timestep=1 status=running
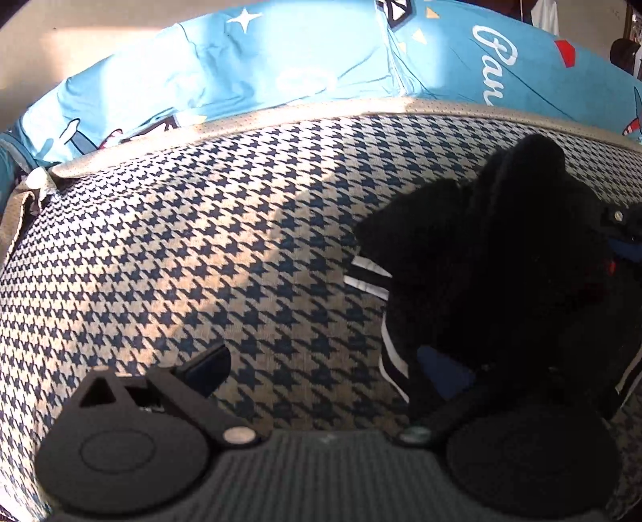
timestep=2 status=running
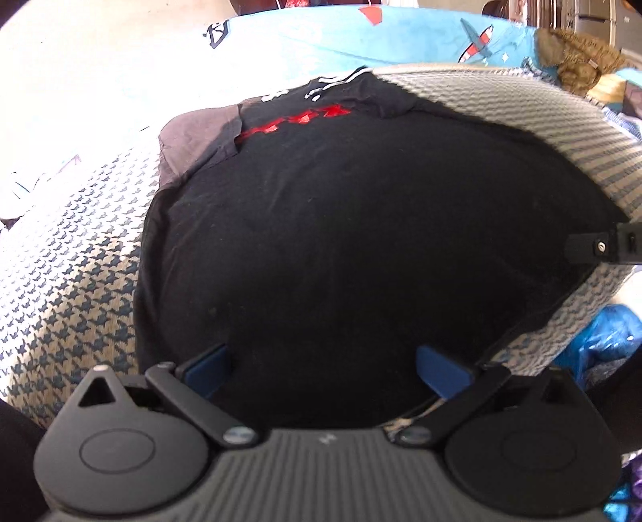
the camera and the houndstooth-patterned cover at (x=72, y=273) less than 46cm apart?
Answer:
yes
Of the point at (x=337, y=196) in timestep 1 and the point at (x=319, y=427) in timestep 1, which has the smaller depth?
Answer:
point at (x=319, y=427) in timestep 1
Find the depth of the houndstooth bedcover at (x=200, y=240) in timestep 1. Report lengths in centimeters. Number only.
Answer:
25.4
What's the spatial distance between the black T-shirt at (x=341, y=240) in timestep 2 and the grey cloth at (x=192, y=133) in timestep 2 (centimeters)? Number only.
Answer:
29.5
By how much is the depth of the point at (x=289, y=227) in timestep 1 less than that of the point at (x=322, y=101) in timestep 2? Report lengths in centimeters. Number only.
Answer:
12.6
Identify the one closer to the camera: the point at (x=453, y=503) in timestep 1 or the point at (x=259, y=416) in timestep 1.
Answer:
point at (x=453, y=503) in timestep 1
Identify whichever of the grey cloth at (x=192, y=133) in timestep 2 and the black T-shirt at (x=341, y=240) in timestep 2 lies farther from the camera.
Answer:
grey cloth
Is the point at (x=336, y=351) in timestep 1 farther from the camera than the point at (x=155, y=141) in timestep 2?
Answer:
no
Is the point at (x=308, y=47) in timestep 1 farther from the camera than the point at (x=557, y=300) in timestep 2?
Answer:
yes
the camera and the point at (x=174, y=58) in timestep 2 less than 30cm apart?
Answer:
no
